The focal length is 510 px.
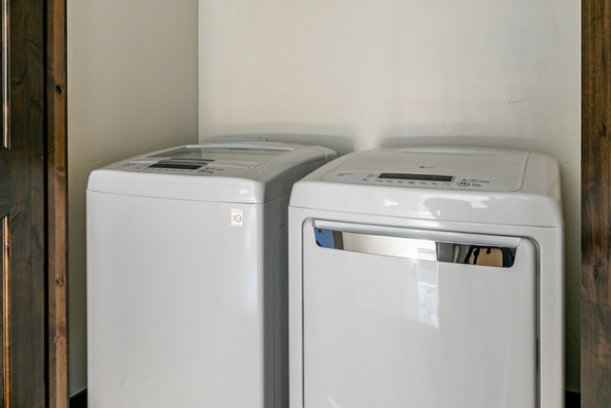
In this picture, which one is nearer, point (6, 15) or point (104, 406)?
point (6, 15)

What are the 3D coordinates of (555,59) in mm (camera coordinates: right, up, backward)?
(864, 503, -1814)

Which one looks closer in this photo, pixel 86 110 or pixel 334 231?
pixel 334 231

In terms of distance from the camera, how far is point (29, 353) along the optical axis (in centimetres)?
157

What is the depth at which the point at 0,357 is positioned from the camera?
1.49m

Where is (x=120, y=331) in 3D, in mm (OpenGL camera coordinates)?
(-596, -407, -1635)

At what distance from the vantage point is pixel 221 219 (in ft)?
4.78

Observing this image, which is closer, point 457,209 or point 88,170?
point 457,209

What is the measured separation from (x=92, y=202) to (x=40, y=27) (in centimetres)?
57

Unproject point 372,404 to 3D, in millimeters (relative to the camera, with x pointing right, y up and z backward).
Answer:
(169, -511, -1339)

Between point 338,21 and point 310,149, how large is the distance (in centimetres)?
65

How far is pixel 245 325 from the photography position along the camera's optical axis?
1464mm

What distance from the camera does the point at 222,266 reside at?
1.47m

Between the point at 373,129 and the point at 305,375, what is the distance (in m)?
1.05

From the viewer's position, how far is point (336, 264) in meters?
1.36

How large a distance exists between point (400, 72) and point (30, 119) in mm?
1338

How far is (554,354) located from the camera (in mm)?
1194

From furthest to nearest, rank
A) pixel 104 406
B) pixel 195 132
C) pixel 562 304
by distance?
pixel 195 132, pixel 104 406, pixel 562 304

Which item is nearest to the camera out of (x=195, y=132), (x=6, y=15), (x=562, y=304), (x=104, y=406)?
(x=562, y=304)

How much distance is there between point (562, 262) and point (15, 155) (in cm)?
149

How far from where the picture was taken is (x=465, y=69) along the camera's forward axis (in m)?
1.93

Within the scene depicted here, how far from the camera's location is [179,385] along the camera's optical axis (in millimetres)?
1552

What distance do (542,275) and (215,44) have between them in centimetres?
177
